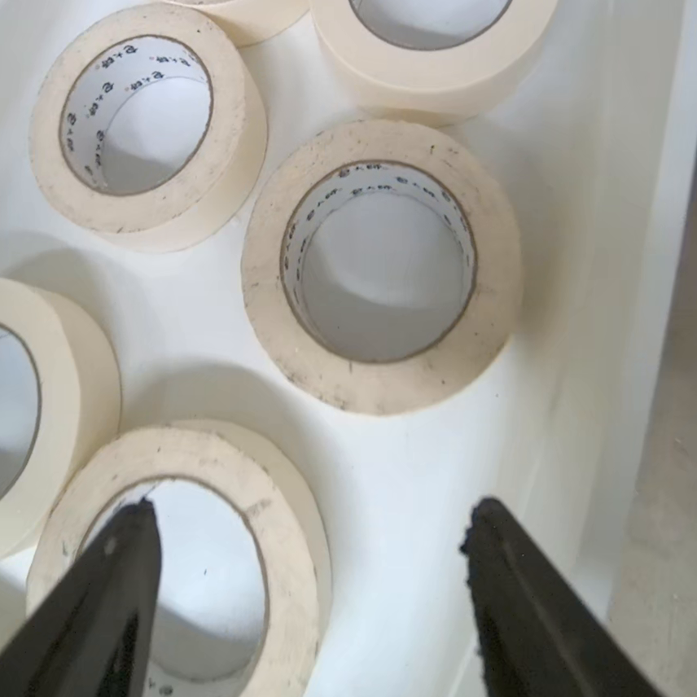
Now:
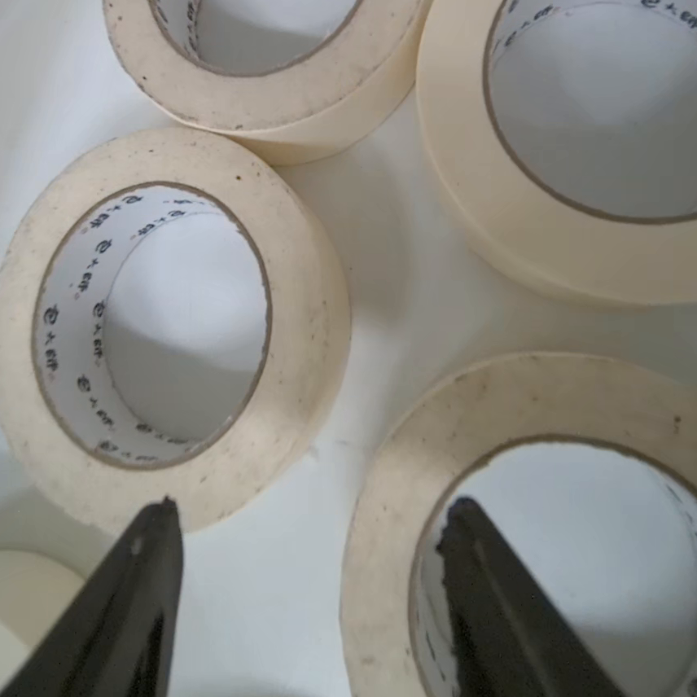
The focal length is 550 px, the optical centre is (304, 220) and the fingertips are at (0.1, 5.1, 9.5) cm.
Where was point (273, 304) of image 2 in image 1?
[214, 99]
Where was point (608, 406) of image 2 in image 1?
[397, 143]
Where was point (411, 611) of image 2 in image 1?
[282, 258]
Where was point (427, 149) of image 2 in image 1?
[312, 20]
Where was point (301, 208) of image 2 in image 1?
[237, 51]
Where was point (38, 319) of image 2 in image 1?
[64, 117]
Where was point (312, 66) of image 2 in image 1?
out of view
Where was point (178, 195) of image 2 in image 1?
[160, 47]
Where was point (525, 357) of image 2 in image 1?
[356, 123]
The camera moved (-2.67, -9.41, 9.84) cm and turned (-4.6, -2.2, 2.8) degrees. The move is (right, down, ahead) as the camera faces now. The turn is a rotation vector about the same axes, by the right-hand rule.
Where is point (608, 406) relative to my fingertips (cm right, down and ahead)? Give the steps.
In image 1: (397, 143)
Lens distortion: small
With the camera's turn undone = (397, 143) rotated by (4.6, 2.2, -2.8) degrees = (415, 92)
Disparity in y = 92 - 406 = -314 px
Pixels from centre = 92 - 220 = -128 px
Depth = (focal length * move down - pixels from centre * move ahead) / disparity = (550 * (-9.41) - (-128) * 9.84) / (-314) = (-5175.5 - (-1259.52)) / (-314) = -3915.98 / (-314) = 12.5 cm
Right of the camera ~ 6.9 cm
Down from the camera ~ 4.0 cm
From the fingertips = (right, down, depth) - fingertips = (6.9, 4.0, 12.5) - (0.1, 5.1, 9.5) = (6.8, -1.1, 3.0) cm
Is that point where the fingertips would close? no
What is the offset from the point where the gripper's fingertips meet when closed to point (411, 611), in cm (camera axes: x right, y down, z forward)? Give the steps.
In image 1: (282, 258)
Lens distortion: small
With the camera's turn undone = (282, 258) rotated by (4.6, 2.2, -2.8) degrees = (304, 214)
Disparity in y = 214 - 611 = -397 px
Pixels from centre = 214 - 220 = -6 px
Depth = (focal length * move down - pixels from centre * move ahead) / disparity = (550 * (-9.41) - (-6) * 9.84) / (-397) = (-5175.5 - (-59.04)) / (-397) = -5116.46 / (-397) = 12.9 cm
Right of the camera ~ 2.5 cm
Down from the camera ~ 8.6 cm
From the fingertips = (right, down, depth) - fingertips = (2.5, 8.6, 12.9) - (0.1, 5.1, 9.5) = (2.4, 3.5, 3.4) cm
Is that point where the fingertips would close? no
